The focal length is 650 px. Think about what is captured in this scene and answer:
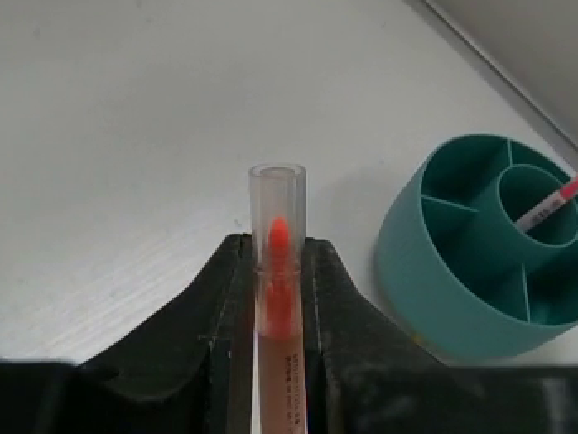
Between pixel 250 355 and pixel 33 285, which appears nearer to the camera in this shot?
pixel 250 355

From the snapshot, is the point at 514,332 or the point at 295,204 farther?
the point at 514,332

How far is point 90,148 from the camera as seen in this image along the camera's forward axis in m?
0.47

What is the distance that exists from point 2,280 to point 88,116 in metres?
0.14

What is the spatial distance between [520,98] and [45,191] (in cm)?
48.1

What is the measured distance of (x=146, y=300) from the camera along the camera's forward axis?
43.0 centimetres

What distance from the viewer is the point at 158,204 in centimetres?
46.7

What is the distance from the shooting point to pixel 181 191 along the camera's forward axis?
1.570ft

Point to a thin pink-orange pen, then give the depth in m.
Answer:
(275, 322), 0.141 m

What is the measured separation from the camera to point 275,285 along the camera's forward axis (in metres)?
0.14

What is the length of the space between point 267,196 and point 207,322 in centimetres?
5.1

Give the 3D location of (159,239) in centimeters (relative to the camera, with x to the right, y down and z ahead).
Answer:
(-8.9, 1.5, 45.4)

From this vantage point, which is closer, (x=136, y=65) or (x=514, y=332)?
(x=514, y=332)

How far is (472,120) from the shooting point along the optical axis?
0.61 metres

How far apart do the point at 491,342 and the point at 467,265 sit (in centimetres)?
5.2

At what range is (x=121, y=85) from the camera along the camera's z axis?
0.51 meters

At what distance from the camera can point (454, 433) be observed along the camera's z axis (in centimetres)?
3.3

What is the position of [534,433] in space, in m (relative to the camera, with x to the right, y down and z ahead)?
(0.012, 0.011, 0.033)
